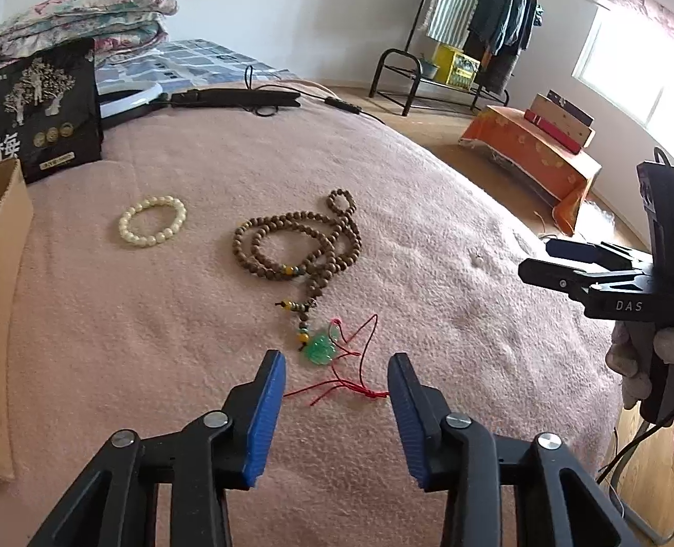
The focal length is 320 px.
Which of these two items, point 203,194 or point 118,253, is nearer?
point 118,253

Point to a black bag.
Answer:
(24, 114)

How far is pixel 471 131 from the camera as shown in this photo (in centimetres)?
148.4

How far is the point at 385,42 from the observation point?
5.832 ft

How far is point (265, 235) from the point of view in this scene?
0.244 meters

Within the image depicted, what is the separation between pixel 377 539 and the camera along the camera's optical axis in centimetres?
11.8

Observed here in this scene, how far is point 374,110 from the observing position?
1638 millimetres

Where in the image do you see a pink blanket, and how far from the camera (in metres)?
[384,212], 0.309 metres

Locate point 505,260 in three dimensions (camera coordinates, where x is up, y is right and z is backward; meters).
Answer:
(0.015, 0.182, -0.310)

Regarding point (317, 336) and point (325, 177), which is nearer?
point (317, 336)

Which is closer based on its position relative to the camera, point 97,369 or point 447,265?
point 97,369

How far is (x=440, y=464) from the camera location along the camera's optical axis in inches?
2.50

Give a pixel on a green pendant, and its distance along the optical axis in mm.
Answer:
(321, 350), 187 mm

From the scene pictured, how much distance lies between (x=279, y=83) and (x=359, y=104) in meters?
1.281

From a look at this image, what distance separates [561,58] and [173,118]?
10.306ft

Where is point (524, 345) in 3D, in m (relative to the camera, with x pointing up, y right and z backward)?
(-0.061, 0.161, -0.234)

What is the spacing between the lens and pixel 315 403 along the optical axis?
16.5 cm

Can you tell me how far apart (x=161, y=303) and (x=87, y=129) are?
9.91 inches

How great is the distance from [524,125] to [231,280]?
170.2cm

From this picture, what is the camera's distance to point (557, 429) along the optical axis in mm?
181
